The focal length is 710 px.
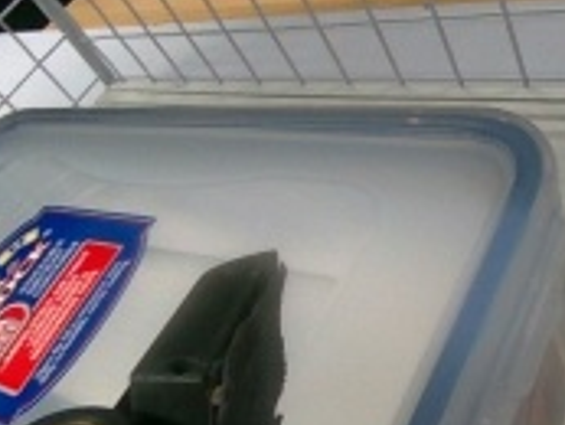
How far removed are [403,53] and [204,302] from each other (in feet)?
0.74

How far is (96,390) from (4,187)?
0.10m

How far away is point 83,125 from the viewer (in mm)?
220

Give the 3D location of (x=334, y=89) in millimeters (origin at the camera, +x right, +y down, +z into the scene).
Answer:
(22, -49, 293)

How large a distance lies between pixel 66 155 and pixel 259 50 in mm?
156

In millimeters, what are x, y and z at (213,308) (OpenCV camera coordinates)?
(-8, 11, 83)

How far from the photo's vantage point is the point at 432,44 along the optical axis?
0.928ft

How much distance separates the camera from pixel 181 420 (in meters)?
0.07

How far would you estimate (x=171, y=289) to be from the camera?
164 millimetres

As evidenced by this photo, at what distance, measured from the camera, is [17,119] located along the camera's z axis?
23.8cm

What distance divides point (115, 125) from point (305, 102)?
104 millimetres

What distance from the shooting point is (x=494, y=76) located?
0.25m

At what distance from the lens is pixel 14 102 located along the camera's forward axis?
1.613ft

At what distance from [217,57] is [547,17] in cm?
16.9

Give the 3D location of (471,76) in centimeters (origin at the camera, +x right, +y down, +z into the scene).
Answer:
(6.9, -4.9, 25.5)

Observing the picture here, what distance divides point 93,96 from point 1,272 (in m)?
0.25

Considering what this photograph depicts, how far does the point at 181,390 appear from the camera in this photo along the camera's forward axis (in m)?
0.07

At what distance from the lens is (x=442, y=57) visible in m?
0.27
